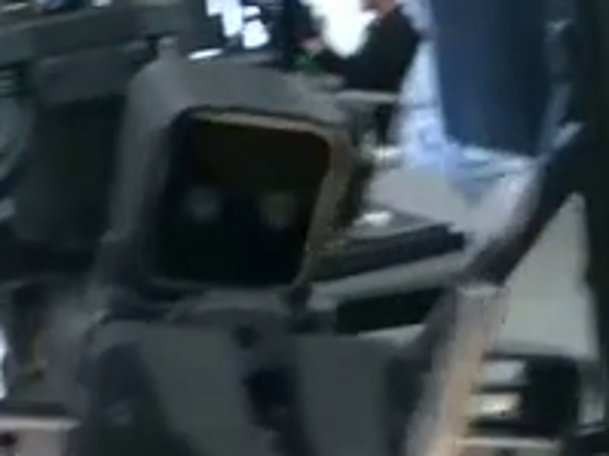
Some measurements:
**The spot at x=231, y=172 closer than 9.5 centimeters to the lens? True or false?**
False

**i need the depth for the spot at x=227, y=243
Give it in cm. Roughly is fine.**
It's roughly 23 centimeters from the lens.

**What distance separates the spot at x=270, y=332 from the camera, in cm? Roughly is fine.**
Approximately 22 centimeters.

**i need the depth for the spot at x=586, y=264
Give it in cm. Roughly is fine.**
Its depth is about 66 centimeters.

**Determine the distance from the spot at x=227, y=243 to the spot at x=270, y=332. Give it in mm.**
Around 24 millimeters.

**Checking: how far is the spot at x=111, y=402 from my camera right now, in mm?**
It's about 192 millimeters away.

